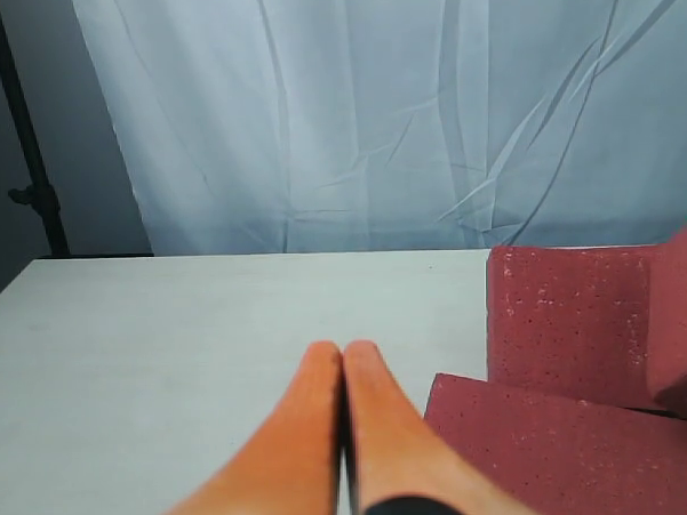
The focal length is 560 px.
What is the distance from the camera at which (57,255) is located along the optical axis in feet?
2.49

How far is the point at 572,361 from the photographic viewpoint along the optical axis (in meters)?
0.43

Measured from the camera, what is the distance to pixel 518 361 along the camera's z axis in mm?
433

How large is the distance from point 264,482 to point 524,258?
16.41 inches

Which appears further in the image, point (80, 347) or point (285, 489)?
point (80, 347)

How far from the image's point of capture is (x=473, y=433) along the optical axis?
0.38 metres

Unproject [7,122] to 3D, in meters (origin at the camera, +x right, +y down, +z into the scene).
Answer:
(-0.410, -0.165, 0.682)

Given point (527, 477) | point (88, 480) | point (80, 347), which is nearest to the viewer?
point (527, 477)

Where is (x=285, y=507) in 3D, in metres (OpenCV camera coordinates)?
(-0.006, 0.028, 0.064)

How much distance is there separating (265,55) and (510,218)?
35.4 cm

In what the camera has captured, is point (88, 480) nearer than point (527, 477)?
No

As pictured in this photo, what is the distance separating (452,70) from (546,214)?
21.8cm

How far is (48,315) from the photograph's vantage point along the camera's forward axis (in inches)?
23.42

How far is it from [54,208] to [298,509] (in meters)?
0.77

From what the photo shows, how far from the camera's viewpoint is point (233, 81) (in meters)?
0.63

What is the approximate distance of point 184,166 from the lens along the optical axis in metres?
0.69

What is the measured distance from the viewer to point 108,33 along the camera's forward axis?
61.6 centimetres
